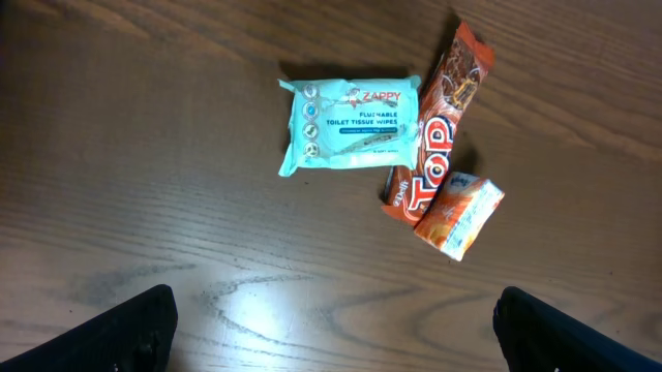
**What distance separates point (329, 321) from the camera? Answer in a sentence.**
Point (329, 321) appears at a camera distance of 33 centimeters.

**camera distance: point (387, 328) less than point (394, 134)? Yes or no?**
no

**Quick sanity check: point (36, 158) more than 10 centimeters out from the camera? Yes or no?**
yes

**How big is the depth gap between point (472, 291) and point (348, 81)? Answer in a sentence.**
The depth gap between point (348, 81) and the farther point (472, 291) is 9 centimeters.

**Looking at this photo, what's the depth of point (398, 58)? Answer in a sentence.**
Looking through the camera, point (398, 58) is about 30 centimeters away.

**Length of the straight line joining point (472, 291) and point (329, 321)? Answer in a sentence.**
Going straight from point (472, 291) to point (329, 321) covers 16 centimeters.

